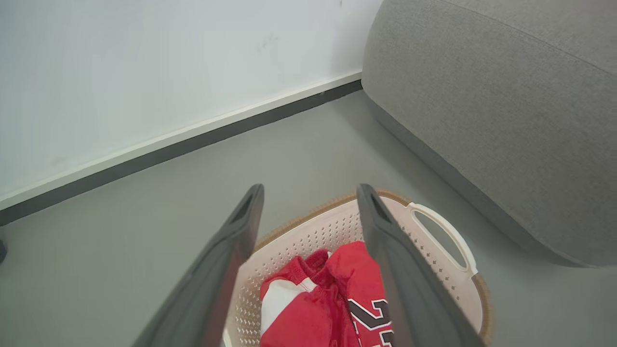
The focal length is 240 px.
Distance of the basket located at (309,236) from the lens?
=> ~366 mm
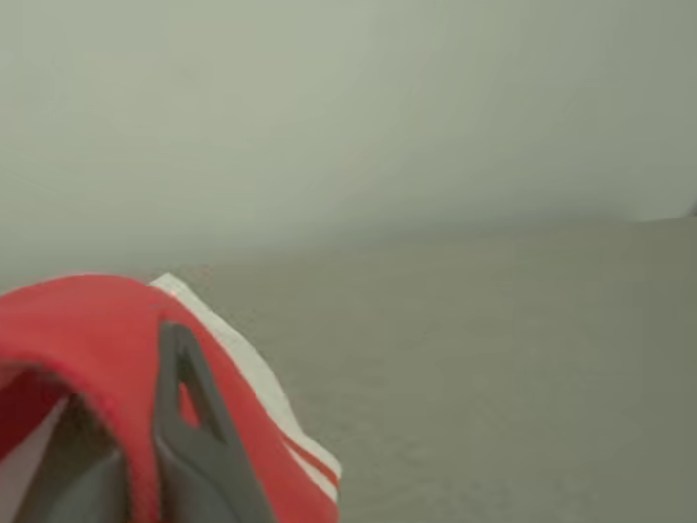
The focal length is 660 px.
Distance of the spot at pixel (399,403) from the lens?
=> ~285 mm
